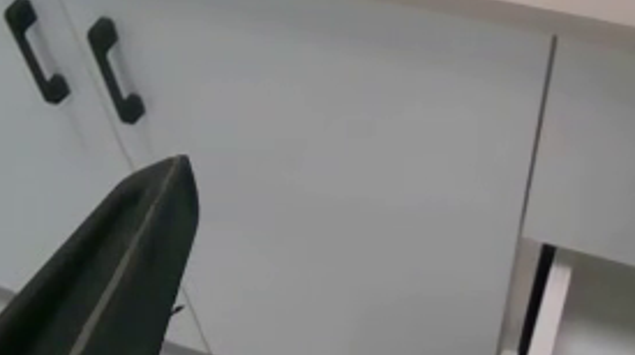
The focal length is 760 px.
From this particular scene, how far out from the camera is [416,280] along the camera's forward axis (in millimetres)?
741

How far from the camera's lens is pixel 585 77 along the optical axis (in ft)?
1.58

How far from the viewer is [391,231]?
697 millimetres

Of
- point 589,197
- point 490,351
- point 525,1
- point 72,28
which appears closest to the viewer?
point 525,1

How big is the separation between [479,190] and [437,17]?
170mm

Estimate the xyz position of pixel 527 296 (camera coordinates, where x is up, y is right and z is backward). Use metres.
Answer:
(-0.113, 0.199, -0.694)

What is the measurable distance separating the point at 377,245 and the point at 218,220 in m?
0.18

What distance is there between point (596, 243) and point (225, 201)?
0.36m

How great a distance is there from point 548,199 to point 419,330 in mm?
282

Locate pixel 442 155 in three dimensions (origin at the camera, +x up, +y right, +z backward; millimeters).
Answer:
(18, 99, -593)

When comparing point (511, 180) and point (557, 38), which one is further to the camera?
point (511, 180)

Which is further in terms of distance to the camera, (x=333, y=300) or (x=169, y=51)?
(x=333, y=300)

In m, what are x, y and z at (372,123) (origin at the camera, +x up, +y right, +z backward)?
(0.043, 0.044, -0.597)

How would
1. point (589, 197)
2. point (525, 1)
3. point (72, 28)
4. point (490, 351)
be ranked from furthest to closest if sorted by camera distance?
point (490, 351) > point (72, 28) > point (589, 197) > point (525, 1)

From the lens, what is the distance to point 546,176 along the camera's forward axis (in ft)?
1.86

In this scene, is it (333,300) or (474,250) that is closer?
(474,250)

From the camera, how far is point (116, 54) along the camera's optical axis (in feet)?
2.16

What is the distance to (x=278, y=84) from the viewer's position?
0.61 meters

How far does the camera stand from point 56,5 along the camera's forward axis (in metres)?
0.64

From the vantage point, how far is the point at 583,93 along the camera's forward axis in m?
0.49

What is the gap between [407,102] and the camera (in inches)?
22.23

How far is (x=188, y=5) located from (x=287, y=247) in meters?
0.29

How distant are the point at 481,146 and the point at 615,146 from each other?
0.10 meters
